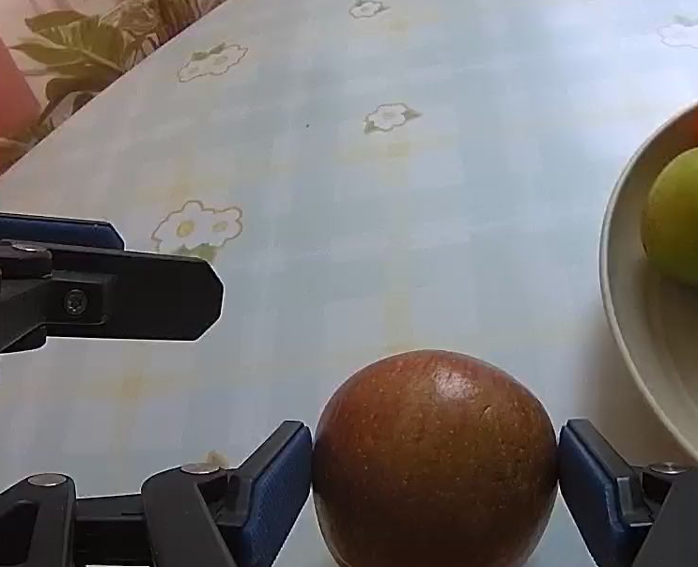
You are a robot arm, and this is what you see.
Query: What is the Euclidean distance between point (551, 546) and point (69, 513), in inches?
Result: Roughly 5.6 inches
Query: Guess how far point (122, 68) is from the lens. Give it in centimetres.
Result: Roughly 75.9 centimetres
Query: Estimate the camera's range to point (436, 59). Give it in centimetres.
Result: Roughly 34.3 centimetres
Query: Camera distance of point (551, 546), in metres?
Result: Roughly 0.182 metres
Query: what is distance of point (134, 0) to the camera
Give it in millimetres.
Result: Roughly 723 millimetres
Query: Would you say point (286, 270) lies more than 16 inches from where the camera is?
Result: No
